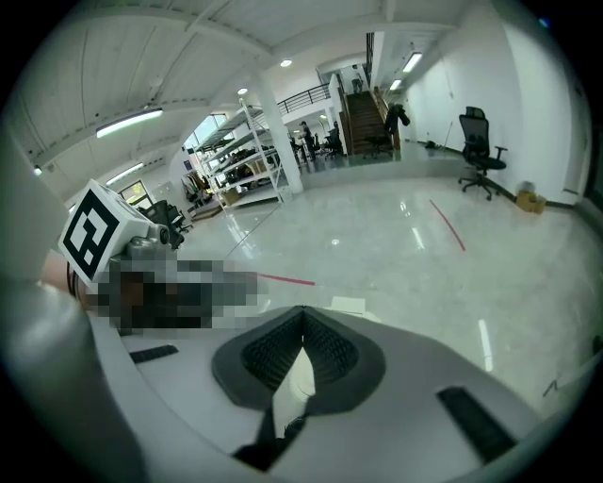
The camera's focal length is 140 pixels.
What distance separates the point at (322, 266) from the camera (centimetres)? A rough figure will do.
~107 cm
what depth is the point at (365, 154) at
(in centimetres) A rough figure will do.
~313 cm
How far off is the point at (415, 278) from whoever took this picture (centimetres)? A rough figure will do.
~73 cm
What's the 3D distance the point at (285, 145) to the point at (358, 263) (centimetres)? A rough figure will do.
~258 cm
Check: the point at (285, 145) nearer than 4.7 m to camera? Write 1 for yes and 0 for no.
1
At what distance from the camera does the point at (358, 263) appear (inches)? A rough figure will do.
~39 in
